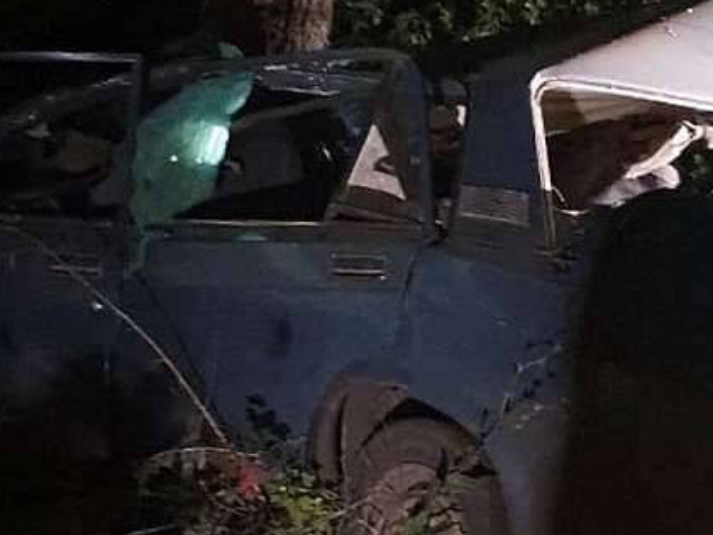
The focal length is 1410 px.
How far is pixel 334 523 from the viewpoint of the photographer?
3.87 m

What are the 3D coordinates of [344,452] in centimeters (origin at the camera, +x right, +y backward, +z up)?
(-3, -400, -53)

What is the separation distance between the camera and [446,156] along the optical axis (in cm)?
411

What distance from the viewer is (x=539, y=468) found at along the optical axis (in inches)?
134

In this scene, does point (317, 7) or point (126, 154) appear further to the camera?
point (317, 7)

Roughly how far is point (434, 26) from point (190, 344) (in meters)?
2.94

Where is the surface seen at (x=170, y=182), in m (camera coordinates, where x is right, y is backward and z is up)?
(-0.57, -4.42, 0.26)

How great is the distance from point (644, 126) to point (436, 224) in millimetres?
895

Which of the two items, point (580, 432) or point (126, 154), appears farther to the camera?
point (126, 154)

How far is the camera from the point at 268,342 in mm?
4086

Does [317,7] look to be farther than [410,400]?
Yes

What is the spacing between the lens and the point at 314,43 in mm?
5964

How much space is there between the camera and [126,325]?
14.4 ft

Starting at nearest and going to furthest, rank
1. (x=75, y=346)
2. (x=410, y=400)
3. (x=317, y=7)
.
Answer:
(x=410, y=400)
(x=75, y=346)
(x=317, y=7)

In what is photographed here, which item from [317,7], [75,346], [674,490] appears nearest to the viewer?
[674,490]

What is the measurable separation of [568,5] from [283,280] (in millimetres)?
2936

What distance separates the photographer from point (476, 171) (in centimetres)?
366

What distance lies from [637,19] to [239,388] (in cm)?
158

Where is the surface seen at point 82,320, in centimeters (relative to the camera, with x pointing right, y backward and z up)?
(-85, -448, -17)

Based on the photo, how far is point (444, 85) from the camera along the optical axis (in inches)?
152

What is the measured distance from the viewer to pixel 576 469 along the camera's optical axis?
10.9 feet

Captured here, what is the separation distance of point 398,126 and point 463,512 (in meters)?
1.08

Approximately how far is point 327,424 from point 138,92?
52.5 inches
